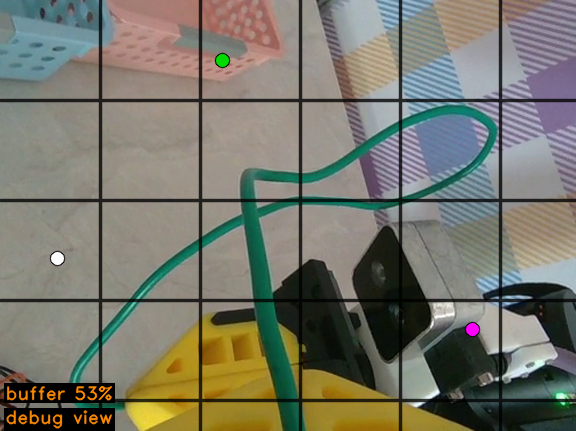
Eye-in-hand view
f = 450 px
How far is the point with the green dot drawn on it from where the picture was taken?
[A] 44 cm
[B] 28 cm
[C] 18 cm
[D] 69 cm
A

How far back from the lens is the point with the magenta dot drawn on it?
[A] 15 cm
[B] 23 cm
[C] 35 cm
A

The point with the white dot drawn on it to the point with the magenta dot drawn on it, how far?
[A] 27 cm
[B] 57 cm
A

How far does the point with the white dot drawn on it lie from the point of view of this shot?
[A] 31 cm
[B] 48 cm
A

